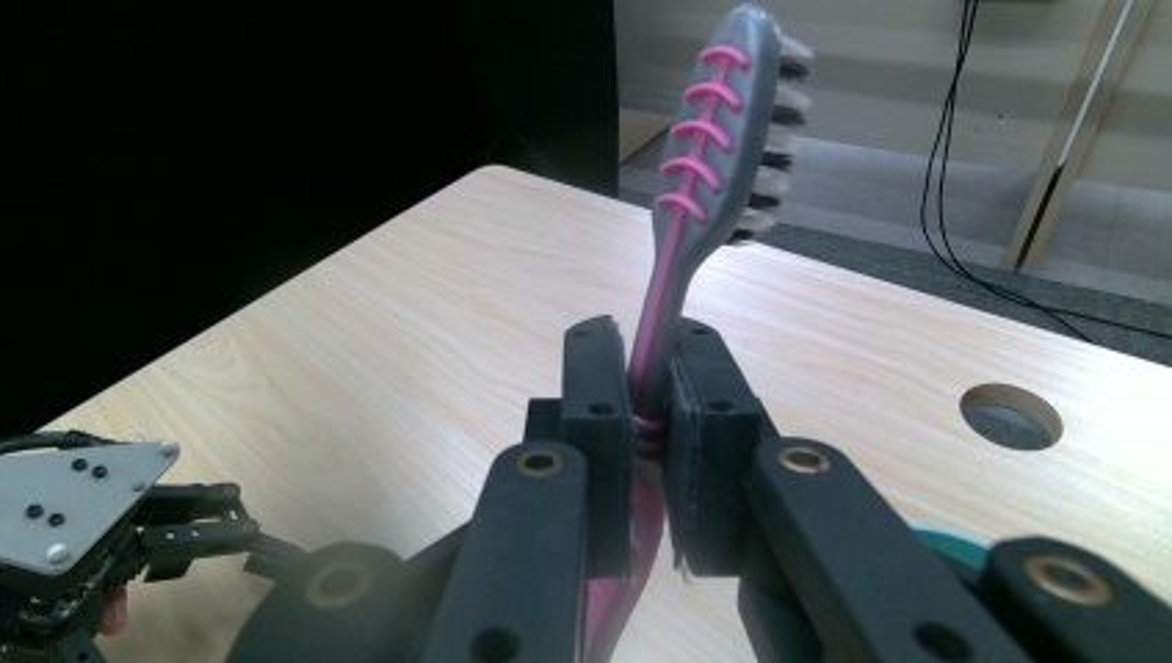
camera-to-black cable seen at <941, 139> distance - 1.260 metres
